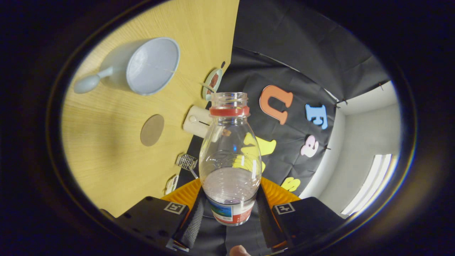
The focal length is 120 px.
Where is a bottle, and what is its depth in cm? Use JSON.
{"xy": [229, 155], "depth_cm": 9.2}
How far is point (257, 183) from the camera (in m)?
0.10
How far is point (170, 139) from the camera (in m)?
0.46
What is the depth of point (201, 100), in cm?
61.9
